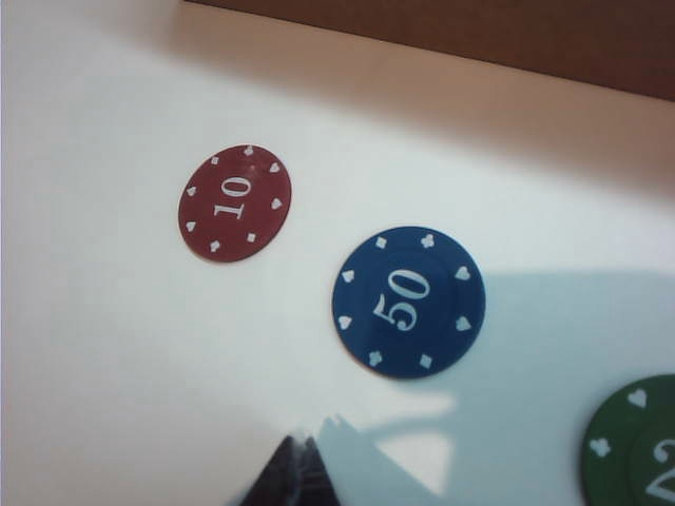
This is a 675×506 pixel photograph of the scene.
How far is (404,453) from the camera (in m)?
0.111

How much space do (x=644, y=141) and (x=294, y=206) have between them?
0.298ft

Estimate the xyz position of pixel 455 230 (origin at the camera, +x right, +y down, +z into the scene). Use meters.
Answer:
(0.029, -0.005, 0.123)

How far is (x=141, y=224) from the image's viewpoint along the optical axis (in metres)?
0.160

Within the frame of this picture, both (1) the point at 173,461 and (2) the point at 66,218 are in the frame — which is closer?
(1) the point at 173,461

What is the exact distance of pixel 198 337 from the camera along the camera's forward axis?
5.48 inches

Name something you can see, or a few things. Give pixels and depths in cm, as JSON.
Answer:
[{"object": "blue chip", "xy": [410, 300], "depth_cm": 12.0}]

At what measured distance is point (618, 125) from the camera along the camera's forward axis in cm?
11.7

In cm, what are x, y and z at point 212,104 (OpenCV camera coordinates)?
(-4.5, -5.1, 16.6)

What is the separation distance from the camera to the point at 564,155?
0.391 feet

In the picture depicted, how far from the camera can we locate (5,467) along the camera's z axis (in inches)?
5.86

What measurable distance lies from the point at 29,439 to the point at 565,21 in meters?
0.189

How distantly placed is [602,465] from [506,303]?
38 millimetres

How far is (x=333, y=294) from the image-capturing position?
12.8cm

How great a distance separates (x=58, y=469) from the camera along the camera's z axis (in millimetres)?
142

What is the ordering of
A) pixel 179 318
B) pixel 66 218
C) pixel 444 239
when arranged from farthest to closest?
pixel 66 218 → pixel 179 318 → pixel 444 239

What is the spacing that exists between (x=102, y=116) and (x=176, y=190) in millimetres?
54

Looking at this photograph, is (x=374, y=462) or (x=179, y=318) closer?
(x=374, y=462)
